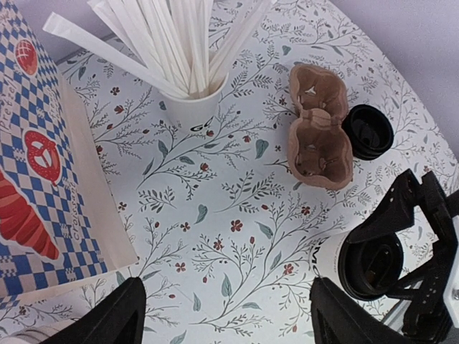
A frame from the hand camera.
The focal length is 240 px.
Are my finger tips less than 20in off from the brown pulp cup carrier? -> yes
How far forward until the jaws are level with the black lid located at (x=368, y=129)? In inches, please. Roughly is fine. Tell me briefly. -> 11in ahead.
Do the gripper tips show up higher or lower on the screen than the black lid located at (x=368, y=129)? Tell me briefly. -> The gripper tips are lower in the picture.
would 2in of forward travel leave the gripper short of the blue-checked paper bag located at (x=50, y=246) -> no
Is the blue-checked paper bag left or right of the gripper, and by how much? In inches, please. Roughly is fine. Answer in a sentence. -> I'd say 5in to the left.
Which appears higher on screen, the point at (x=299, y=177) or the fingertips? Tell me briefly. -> The point at (x=299, y=177) is higher in the picture.
